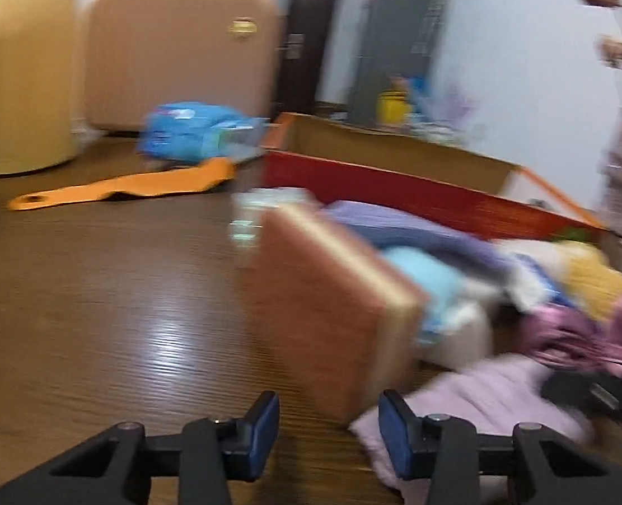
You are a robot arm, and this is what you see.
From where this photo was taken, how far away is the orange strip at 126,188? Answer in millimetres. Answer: about 390 mm
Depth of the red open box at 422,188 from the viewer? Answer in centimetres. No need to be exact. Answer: about 33 cm
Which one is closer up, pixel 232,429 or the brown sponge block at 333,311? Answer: pixel 232,429
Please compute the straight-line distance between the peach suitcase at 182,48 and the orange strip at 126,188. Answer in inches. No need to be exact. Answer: about 11 in
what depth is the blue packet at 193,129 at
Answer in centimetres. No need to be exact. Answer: about 48 cm
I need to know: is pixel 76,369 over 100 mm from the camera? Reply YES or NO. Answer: YES
